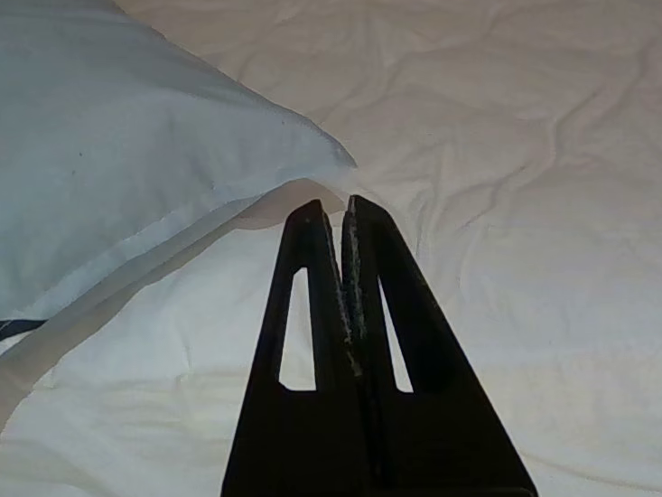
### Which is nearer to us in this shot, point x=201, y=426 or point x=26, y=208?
Point x=26, y=208

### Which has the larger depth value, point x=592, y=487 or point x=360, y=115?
Point x=360, y=115

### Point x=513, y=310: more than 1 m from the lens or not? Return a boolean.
False

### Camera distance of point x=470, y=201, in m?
0.520 m

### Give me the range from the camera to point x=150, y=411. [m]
0.429 m

